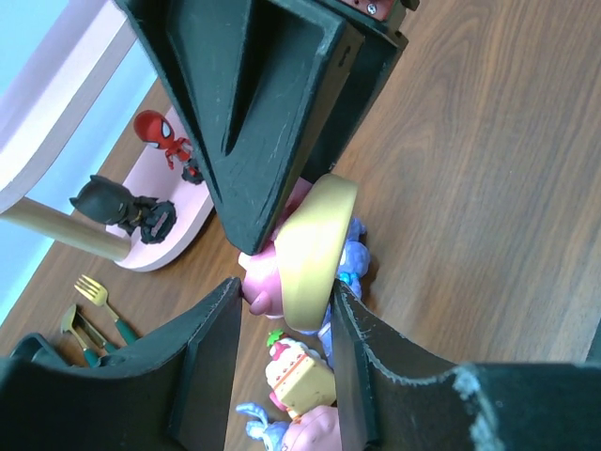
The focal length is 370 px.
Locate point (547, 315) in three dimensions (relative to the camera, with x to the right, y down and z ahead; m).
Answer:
(0.165, 0.059, 0.247)

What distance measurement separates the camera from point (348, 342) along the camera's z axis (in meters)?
0.088

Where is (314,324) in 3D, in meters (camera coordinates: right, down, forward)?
(0.003, 0.034, 0.131)

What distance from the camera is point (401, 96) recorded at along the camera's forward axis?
1.247ft

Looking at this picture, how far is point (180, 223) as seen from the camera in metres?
0.424

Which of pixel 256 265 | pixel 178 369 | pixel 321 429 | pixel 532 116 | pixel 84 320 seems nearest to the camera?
pixel 178 369

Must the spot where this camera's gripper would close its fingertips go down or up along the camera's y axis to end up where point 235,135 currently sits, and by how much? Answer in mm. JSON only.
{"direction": "up", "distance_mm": 53}

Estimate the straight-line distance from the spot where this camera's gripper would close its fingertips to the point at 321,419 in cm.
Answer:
15.2

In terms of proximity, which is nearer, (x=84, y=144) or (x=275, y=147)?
(x=275, y=147)

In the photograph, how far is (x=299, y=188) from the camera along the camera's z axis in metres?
0.136

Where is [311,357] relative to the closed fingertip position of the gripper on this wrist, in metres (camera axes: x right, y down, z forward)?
(0.012, 0.070, 0.118)

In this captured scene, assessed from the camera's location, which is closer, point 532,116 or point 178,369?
point 178,369

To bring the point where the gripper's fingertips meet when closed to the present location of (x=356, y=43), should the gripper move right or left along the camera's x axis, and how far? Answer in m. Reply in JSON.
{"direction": "right", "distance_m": 0.020}

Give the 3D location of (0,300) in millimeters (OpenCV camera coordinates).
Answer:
(-501, 117, 592)

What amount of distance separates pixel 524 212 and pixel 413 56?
0.702ft

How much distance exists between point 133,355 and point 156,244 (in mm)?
382

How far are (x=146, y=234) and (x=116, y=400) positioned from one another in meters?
0.425

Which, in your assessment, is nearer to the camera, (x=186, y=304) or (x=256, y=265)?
(x=256, y=265)

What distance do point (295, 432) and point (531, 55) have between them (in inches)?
14.65

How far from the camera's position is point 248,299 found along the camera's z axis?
131 millimetres

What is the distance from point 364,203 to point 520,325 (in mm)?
164

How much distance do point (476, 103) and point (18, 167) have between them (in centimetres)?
39.4

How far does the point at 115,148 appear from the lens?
0.636m

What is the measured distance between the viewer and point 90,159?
636mm

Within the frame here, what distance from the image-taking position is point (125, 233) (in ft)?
1.515

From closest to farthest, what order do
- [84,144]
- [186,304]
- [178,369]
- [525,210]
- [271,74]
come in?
[178,369], [271,74], [525,210], [186,304], [84,144]

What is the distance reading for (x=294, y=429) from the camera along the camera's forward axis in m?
0.248
